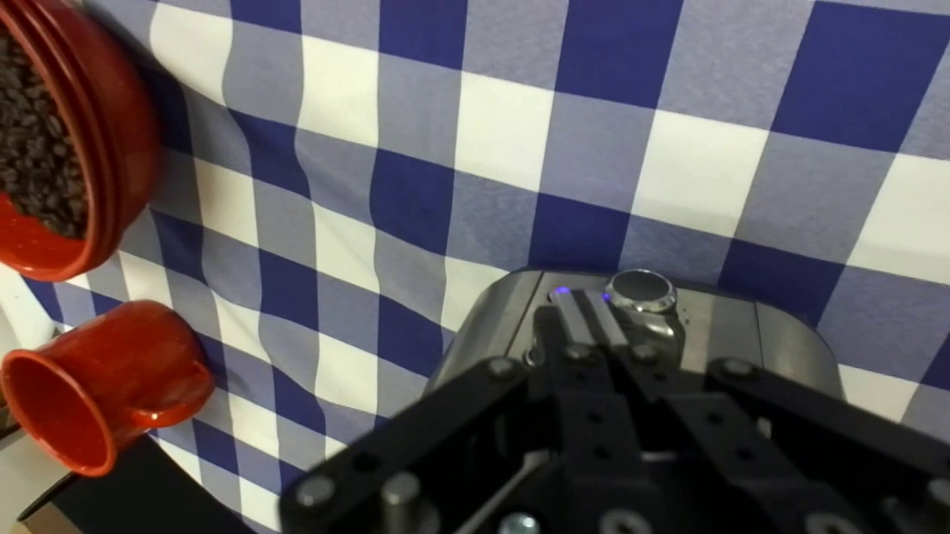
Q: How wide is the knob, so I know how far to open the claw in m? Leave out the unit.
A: 0.025
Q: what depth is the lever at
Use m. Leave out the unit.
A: 0.193
